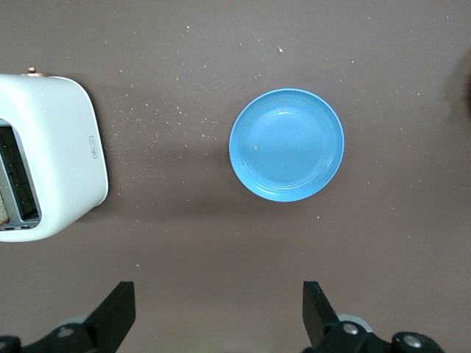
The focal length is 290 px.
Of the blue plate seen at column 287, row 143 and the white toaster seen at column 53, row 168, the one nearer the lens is the white toaster.
